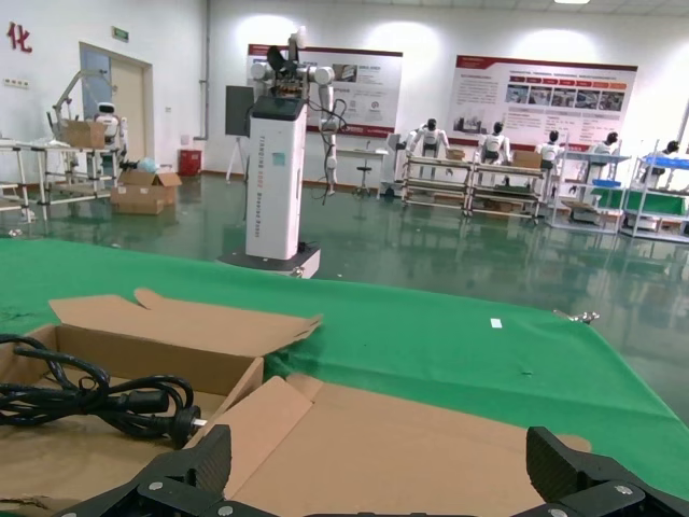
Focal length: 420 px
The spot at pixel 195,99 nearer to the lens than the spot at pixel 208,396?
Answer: no
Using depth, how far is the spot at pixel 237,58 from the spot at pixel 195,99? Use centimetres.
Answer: 95 cm
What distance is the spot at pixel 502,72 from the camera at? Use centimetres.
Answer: 610 cm
